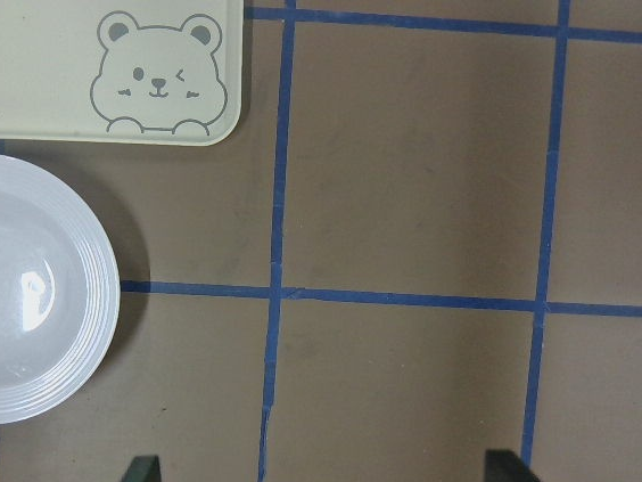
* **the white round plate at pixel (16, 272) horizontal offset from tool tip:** Left by 243 millimeters
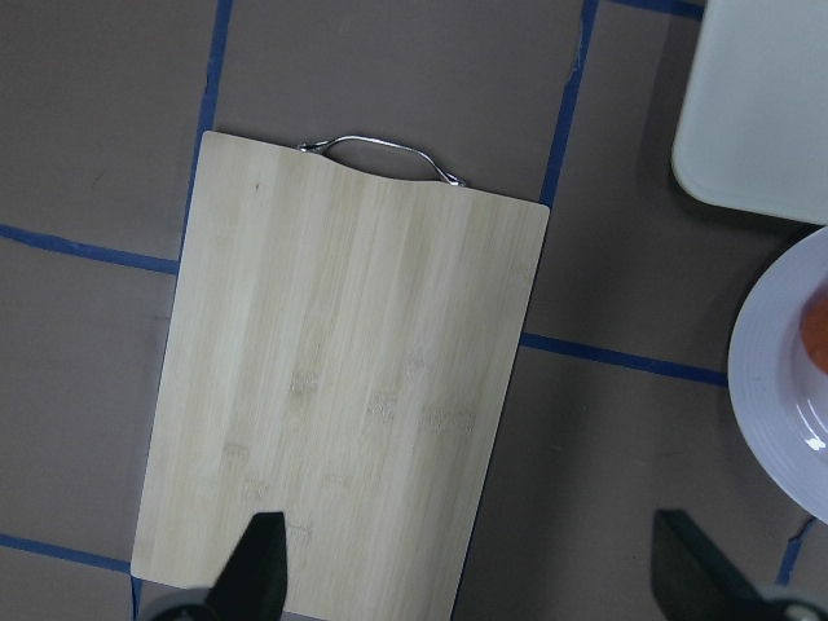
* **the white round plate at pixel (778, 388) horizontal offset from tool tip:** Right by 237 millimeters
